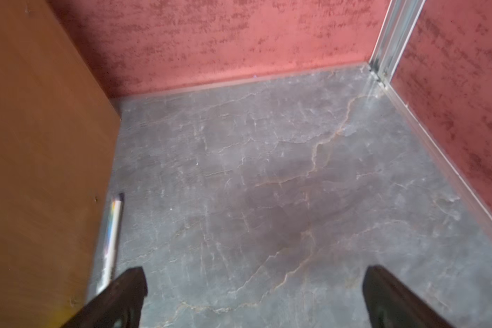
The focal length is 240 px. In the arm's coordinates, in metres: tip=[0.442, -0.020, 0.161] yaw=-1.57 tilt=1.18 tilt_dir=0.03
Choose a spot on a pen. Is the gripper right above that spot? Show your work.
Pen: pixel (113, 231)
Where the gripper would land: (265, 326)
Gap right in the image ≈ -0.160 m
Gap up in the image ≈ 0.076 m
Image right, in the arm's axes = (cos(yaw), sin(yaw)) = (cos(-1.57), sin(-1.57)) = (0.001, -1.000)
Image up, in the arm's axes = (-sin(yaw), cos(yaw)) = (1.000, 0.001)
Move = gap right * image right + gap up * image up = -0.160 * (0.001, -1.000) + 0.076 * (1.000, 0.001) = (0.076, 0.160) m
Goal = tip + move = (0.442, -0.020) + (0.076, 0.160) = (0.518, 0.140) m
Length of the move = sqrt(0.076^2 + 0.160^2) = 0.177 m
Lined up (within 0.02 m)? 0.177 >= 0.02, so no
